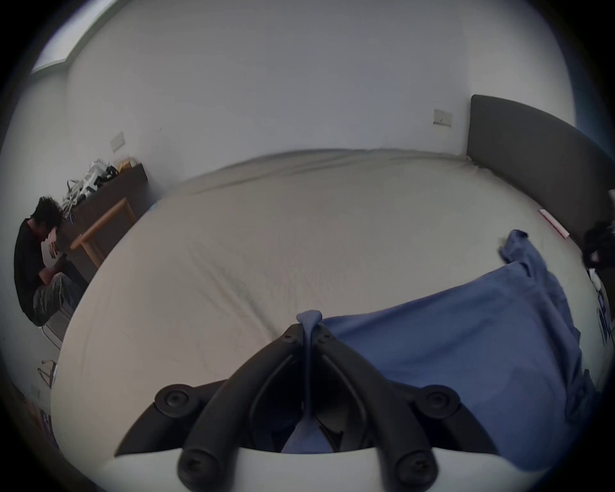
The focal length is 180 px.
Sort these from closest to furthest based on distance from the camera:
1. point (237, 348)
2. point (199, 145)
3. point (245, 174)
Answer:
point (237, 348), point (245, 174), point (199, 145)

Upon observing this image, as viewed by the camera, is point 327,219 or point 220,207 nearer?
point 327,219

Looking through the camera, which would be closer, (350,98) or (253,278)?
(253,278)

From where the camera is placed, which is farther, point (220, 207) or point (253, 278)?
point (220, 207)

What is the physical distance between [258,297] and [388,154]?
932 mm

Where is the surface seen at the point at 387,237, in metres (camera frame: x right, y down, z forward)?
(0.154, -0.018, 0.329)

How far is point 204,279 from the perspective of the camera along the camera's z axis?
0.964 ft

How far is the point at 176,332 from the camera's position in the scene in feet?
0.696

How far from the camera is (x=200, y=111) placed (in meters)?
0.700

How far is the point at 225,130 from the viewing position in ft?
2.627

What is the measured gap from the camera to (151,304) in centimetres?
25.3

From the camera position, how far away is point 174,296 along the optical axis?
0.875 ft

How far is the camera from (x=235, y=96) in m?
0.686

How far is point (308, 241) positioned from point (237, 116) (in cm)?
88.7

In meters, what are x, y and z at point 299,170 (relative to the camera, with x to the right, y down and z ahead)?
(-0.031, -0.305, 0.683)

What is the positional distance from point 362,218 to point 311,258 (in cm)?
15.8

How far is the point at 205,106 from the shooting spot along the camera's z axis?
68.8cm

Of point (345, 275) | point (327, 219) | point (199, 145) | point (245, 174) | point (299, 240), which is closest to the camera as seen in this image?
point (345, 275)

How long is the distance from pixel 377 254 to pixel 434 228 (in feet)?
0.558

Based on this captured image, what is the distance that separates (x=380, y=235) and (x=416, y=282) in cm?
12.4

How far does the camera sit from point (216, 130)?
792 millimetres

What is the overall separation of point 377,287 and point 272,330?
6.25 inches

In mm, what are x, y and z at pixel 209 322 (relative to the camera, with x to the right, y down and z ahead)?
(-145, 111, 228)
